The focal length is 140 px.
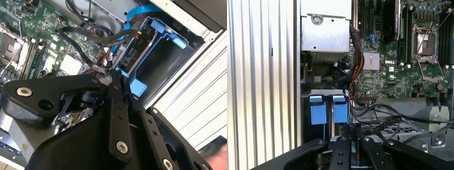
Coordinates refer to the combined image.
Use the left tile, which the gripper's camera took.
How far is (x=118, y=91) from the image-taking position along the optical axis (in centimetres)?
11.5

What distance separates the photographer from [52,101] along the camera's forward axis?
74 millimetres

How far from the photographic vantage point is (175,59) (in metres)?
0.205

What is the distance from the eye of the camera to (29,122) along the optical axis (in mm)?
67

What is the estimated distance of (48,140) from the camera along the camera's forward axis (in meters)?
0.062

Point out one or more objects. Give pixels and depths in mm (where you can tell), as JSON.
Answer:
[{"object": "black wire", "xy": [93, 65]}, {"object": "disk", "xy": [132, 56], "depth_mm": 188}, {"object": "blue wire", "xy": [132, 15]}]

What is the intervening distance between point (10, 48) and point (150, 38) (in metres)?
0.360

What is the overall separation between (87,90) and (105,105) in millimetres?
18

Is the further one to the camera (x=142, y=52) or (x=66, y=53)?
(x=66, y=53)

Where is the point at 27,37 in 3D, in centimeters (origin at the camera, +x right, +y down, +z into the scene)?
(-20.7, -11.3, 33.8)

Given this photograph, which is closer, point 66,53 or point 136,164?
point 136,164

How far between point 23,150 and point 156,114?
3.58 inches

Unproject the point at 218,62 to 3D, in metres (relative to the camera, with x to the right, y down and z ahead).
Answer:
(0.232, -0.048, 0.307)

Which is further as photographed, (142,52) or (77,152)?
(142,52)

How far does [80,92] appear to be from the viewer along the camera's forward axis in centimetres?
10.2

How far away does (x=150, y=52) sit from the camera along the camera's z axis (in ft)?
0.998

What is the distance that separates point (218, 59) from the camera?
0.304 m

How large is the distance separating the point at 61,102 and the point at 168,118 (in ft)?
1.186
